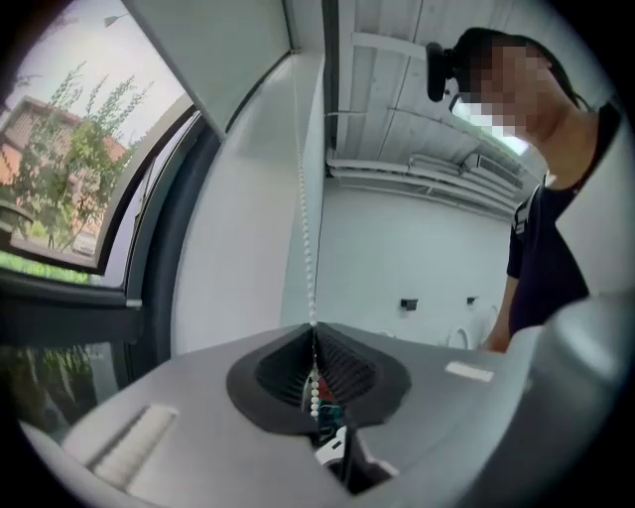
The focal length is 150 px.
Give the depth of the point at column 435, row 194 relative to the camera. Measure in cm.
Maybe 192.8 centimetres.
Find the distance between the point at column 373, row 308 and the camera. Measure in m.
Looks like 1.632 metres.
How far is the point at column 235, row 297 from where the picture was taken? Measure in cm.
I'd say 21.4 centimetres.
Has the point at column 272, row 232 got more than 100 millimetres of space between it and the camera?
yes
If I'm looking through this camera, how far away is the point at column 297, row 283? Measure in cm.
27.2 centimetres.
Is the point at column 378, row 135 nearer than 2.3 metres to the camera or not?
yes
